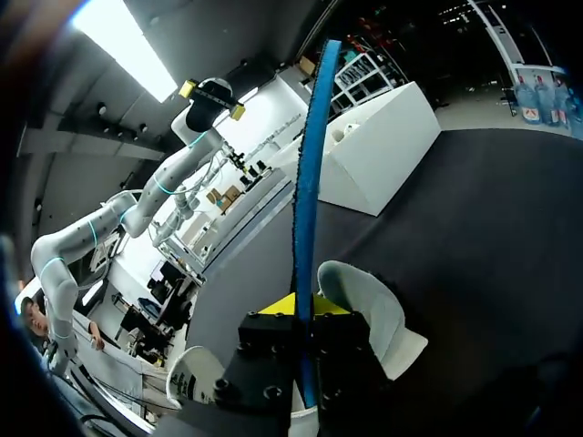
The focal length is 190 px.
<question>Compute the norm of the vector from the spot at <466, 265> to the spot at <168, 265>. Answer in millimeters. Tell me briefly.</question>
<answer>distance from the spot at <466, 265> to the spot at <168, 265> is roughly 2403 millimeters</answer>
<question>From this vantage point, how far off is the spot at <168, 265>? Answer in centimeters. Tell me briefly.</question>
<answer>From the lens, the spot at <168, 265> is about 175.2 centimeters away.</answer>
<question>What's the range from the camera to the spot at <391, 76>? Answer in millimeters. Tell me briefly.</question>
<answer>The spot at <391, 76> sits 2162 millimeters from the camera.</answer>
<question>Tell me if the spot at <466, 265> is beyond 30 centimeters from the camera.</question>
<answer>nope</answer>
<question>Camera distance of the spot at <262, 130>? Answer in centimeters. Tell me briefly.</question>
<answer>From where the picture was taken, the spot at <262, 130> is about 410.9 centimeters away.</answer>
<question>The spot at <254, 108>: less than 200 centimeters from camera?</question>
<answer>nope</answer>
